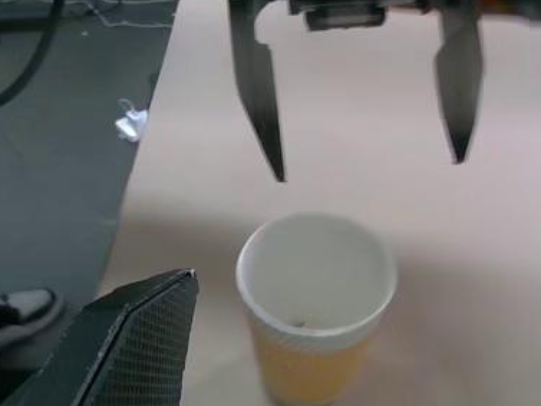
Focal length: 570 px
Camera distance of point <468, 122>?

22.0 centimetres.

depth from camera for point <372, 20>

23.2 centimetres.

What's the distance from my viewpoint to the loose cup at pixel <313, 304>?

31.0 centimetres.

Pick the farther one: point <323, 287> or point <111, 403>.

Point <323, 287>.

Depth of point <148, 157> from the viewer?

44.7 centimetres.

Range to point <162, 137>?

46.4 centimetres.

